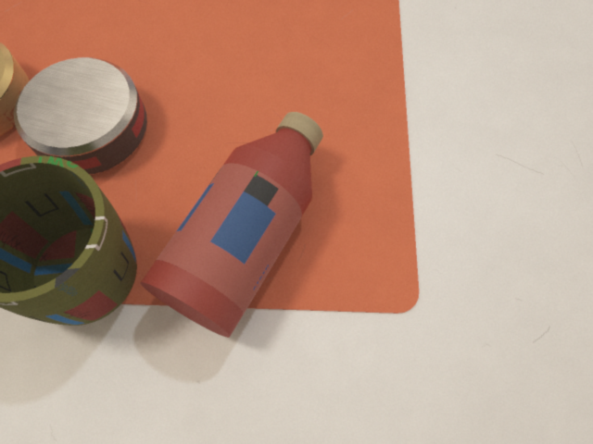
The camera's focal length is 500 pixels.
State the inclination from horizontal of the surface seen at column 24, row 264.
81°.
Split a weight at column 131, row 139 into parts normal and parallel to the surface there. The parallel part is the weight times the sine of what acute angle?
90°.
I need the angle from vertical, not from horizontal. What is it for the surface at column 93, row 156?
0°.
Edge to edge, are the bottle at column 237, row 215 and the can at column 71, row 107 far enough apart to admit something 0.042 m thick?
Yes.
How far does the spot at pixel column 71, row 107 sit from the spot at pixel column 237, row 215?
0.156 m.
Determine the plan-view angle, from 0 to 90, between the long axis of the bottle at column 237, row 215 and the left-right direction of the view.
61°.
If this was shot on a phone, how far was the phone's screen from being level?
24°.
